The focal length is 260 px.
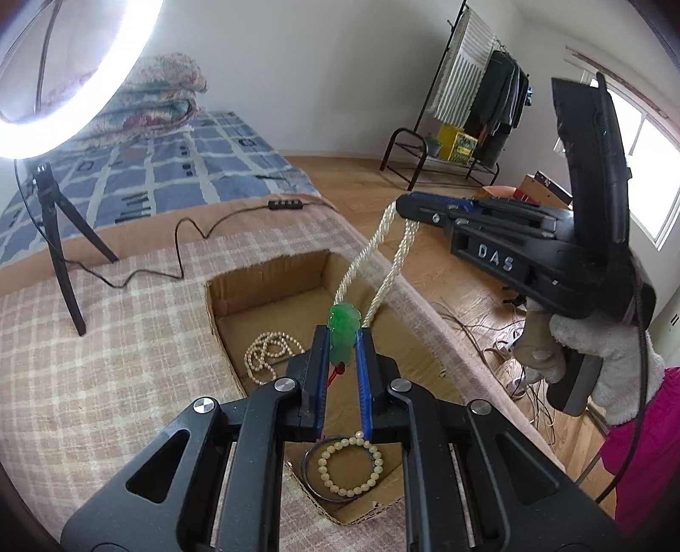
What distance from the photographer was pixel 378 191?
60.62 inches

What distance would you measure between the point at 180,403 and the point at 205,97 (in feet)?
4.789

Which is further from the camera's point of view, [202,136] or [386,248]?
[386,248]

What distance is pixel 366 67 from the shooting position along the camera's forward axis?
1.389 metres

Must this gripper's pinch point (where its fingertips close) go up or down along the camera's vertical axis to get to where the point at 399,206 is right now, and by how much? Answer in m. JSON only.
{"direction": "up", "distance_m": 0.078}

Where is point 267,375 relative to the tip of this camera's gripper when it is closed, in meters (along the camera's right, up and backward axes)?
(-0.075, -0.075, -0.113)

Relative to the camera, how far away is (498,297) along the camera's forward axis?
1.060 meters

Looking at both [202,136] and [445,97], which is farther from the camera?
[445,97]

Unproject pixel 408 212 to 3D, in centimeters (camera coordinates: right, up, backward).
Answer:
(4.7, 3.8, -17.4)

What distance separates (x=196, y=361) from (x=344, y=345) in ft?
0.672

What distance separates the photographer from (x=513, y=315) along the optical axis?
38.91 inches

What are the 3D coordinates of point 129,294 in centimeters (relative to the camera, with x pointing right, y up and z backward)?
(-27.3, -3.5, -25.7)

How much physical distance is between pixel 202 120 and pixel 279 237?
97.8 centimetres

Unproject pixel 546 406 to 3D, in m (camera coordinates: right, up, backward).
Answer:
(0.785, -0.530, -0.660)

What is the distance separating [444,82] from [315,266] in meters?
1.747

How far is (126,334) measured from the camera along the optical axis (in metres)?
0.220

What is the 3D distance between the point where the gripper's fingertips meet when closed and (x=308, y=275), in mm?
206

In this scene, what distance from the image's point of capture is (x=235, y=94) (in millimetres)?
1133

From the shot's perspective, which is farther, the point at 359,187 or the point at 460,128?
the point at 460,128

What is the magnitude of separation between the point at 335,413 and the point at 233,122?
1.181 metres

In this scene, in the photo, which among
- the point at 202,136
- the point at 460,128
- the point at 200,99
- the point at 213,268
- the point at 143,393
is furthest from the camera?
the point at 460,128

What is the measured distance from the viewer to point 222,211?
1.424ft

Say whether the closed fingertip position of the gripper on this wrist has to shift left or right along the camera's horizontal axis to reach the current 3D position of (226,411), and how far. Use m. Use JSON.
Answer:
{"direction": "left", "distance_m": 0.035}

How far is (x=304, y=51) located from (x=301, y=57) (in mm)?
42

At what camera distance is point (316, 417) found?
0.068 meters

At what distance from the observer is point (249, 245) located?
38.6 cm

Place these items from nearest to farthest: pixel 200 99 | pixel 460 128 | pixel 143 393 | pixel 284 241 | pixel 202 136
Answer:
1. pixel 143 393
2. pixel 284 241
3. pixel 202 136
4. pixel 200 99
5. pixel 460 128
